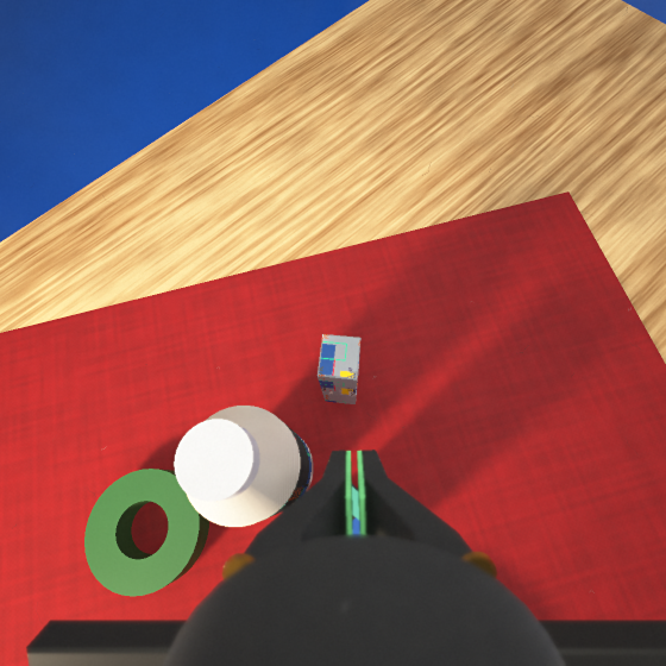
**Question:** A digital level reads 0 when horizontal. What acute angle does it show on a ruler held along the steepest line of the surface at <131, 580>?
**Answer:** Around 0°.

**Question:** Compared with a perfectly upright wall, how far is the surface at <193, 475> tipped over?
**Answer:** Around 90°.

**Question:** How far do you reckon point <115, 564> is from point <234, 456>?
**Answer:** Around 15.3cm.

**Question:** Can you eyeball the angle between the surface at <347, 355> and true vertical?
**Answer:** Around 90°.

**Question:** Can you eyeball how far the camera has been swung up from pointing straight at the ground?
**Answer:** Around 20°.

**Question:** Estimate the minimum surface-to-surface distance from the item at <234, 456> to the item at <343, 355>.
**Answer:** Around 2.9cm.

